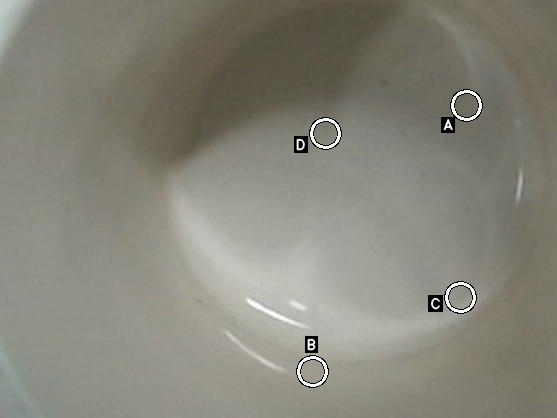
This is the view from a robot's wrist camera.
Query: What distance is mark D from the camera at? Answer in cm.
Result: 17.4
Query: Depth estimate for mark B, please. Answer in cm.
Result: 16.9
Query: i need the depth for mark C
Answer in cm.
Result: 17.1
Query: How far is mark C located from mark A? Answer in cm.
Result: 4.0
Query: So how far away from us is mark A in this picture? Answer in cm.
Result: 16.8
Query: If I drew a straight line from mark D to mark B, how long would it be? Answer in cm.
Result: 4.9
